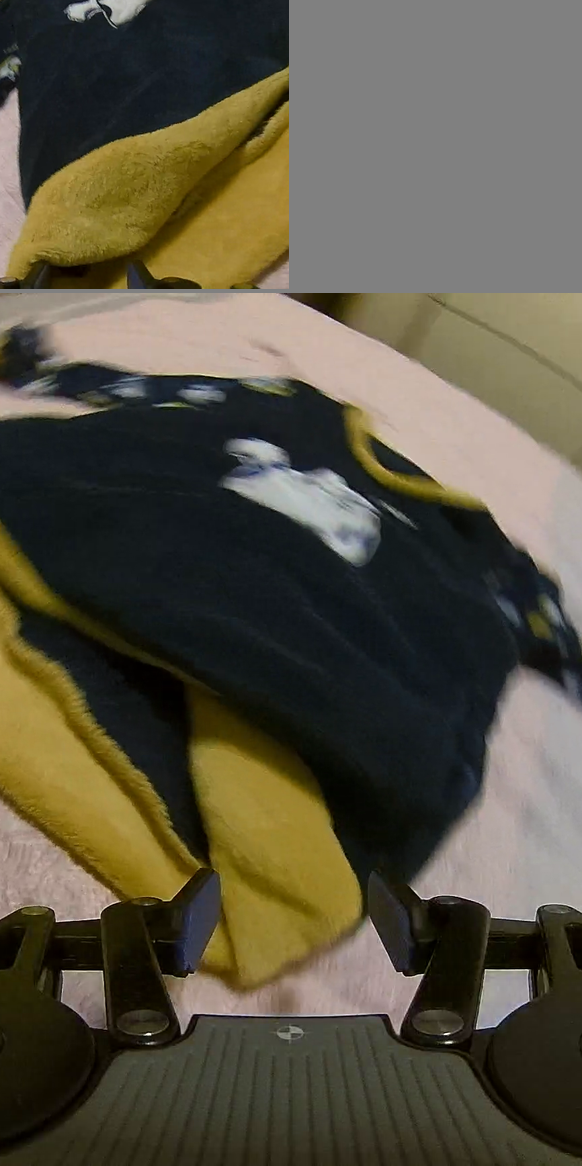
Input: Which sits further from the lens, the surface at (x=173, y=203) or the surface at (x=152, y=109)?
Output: the surface at (x=152, y=109)
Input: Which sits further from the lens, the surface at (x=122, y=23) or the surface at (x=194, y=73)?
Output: the surface at (x=122, y=23)
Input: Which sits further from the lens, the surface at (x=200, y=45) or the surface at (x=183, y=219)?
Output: the surface at (x=200, y=45)
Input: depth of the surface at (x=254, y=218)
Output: approximately 16.2 cm
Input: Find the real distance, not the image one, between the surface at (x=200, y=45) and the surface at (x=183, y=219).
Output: approximately 14.5 cm
